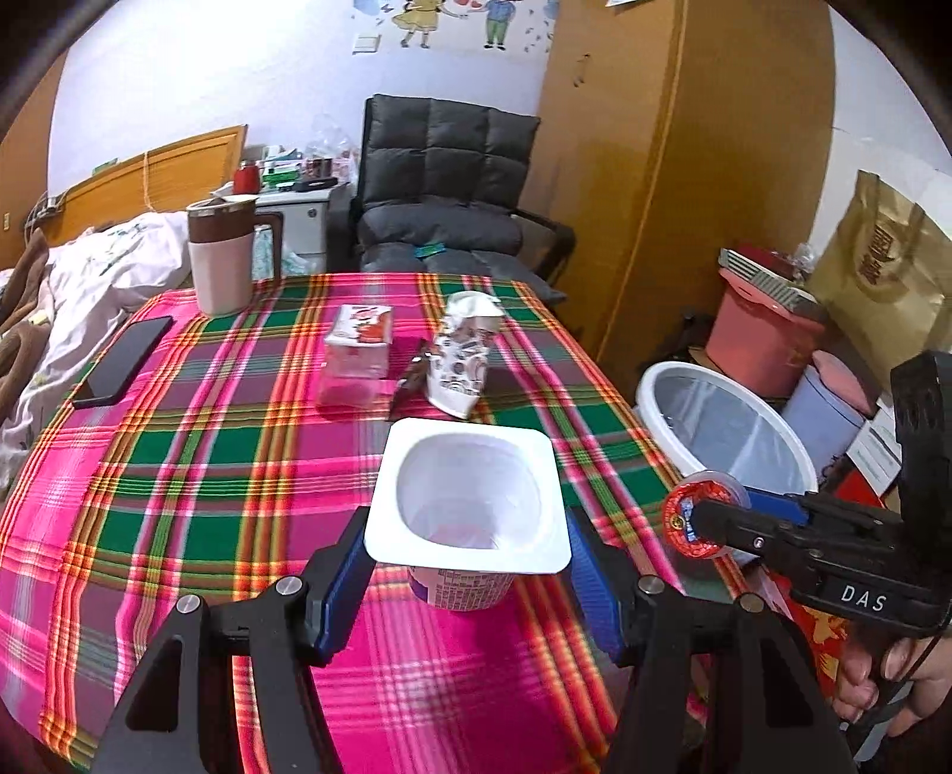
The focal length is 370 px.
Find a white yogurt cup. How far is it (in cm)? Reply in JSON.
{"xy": [470, 489], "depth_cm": 13.2}
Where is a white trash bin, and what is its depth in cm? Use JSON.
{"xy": [720, 417], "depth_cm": 41.2}
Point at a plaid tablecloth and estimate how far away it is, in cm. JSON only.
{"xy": [209, 465], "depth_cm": 19.6}
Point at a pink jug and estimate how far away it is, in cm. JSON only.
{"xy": [221, 262], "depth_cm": 30.3}
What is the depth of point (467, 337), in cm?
24.9
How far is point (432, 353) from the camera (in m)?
0.26
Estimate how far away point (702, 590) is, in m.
0.18
